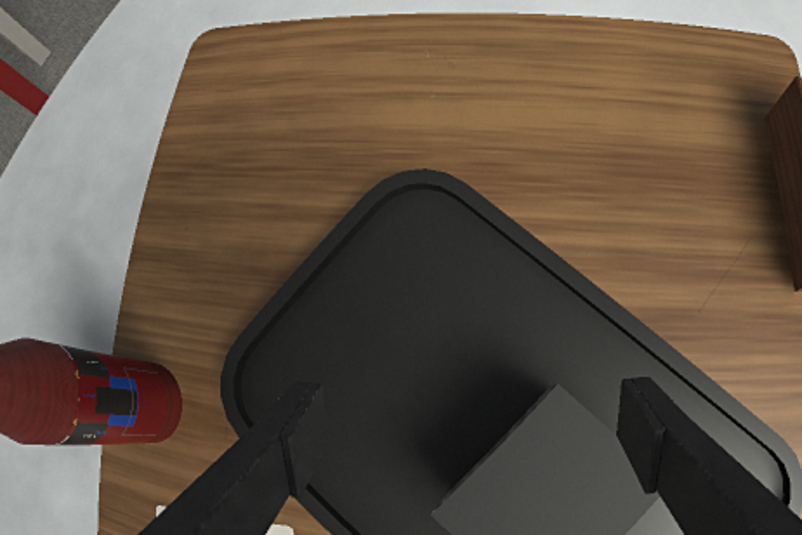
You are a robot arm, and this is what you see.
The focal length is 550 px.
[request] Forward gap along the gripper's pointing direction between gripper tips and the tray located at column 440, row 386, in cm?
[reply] 11.9 cm.
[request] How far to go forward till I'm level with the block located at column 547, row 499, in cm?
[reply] 4.7 cm.
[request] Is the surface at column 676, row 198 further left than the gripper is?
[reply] No.
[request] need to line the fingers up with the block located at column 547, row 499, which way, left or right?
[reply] Right.
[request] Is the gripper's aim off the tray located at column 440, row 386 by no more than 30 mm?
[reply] No.
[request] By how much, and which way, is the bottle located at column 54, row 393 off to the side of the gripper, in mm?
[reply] 165 mm left.
